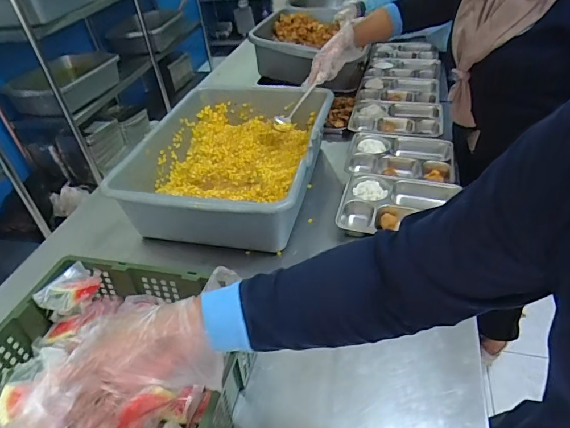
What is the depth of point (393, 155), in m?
1.145
